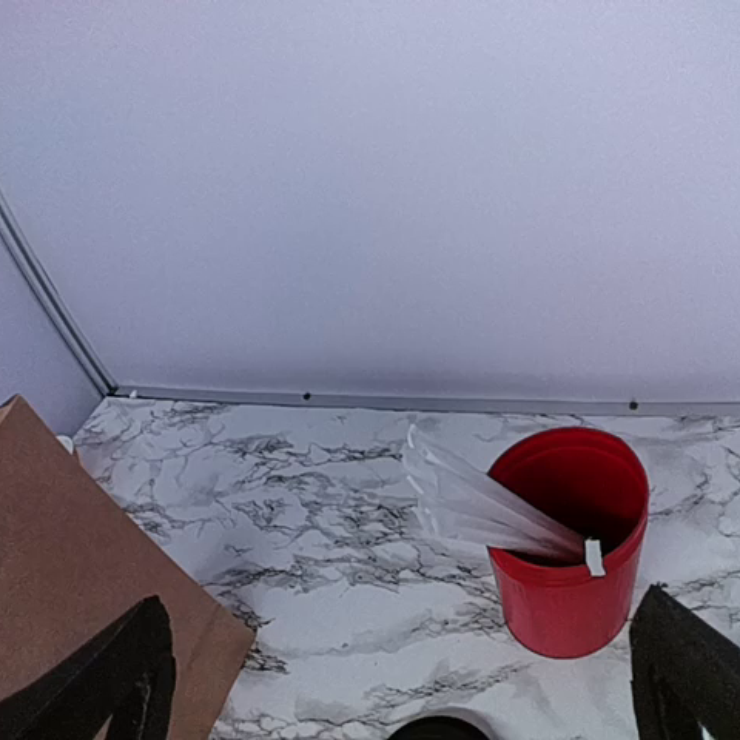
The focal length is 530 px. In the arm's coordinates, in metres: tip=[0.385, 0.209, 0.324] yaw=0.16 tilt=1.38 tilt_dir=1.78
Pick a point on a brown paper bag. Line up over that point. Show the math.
Brown paper bag: pixel (31, 558)
Going straight down, the gripper lands: below the picture
Gap right in the picture: about -0.233 m
Gap up in the picture: about 0.082 m
Picture right, in the arm's axes = (cos(yaw), sin(yaw)) = (cos(0.16), sin(0.16)) = (0.987, 0.159)
Picture up, in the arm's axes = (-sin(yaw), cos(yaw)) = (-0.159, 0.987)
Move = gap right * picture right + gap up * picture up = -0.233 * (0.987, 0.159) + 0.082 * (-0.159, 0.987) = (-0.243, 0.044) m
New position = tip + move = (0.385, 0.209) + (-0.243, 0.044) = (0.142, 0.253) m
Length of the move = sqrt((-0.243)^2 + 0.044^2) = 0.247 m
Lined up already (within 0.02 m)? 0.247 >= 0.02, so no
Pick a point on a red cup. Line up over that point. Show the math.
Red cup: pixel (583, 477)
Going straight down, the gripper lands: below the picture
Gap right in the picture: about 0.083 m
Gap up in the picture: about 0.185 m
Picture right, in the arm's axes = (cos(yaw), sin(yaw)) = (cos(0.16), sin(0.16)) = (0.987, 0.159)
Picture up, in the arm's axes = (-sin(yaw), cos(yaw)) = (-0.159, 0.987)
Move = gap right * picture right + gap up * picture up = 0.083 * (0.987, 0.159) + 0.185 * (-0.159, 0.987) = (0.053, 0.196) m
New position = tip + move = (0.385, 0.209) + (0.053, 0.196) = (0.438, 0.405) m
Length of the move = sqrt(0.053^2 + 0.196^2) = 0.203 m
Lined up already (within 0.02 m)? 0.203 >= 0.02, so no
